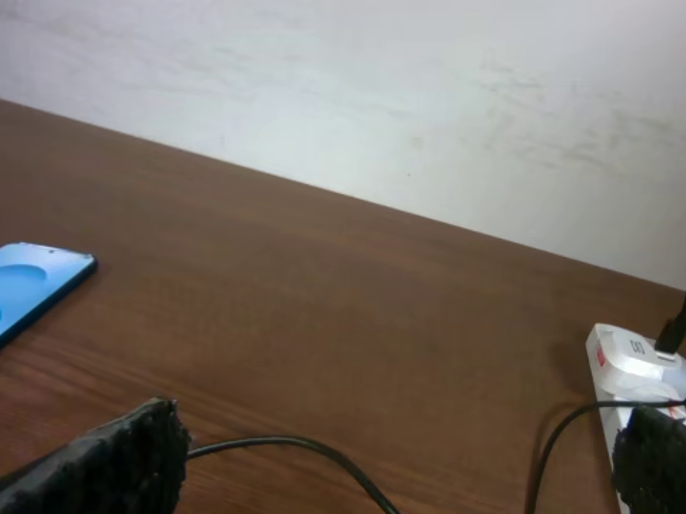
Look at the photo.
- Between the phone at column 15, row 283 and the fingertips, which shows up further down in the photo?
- The fingertips are further down in the photo.
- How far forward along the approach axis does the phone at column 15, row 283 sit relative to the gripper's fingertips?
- The phone at column 15, row 283: 228 millimeters.
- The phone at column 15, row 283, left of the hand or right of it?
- I'm going with left.
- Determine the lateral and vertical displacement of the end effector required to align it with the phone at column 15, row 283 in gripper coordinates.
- Go 292 millimeters left and 89 millimeters down.
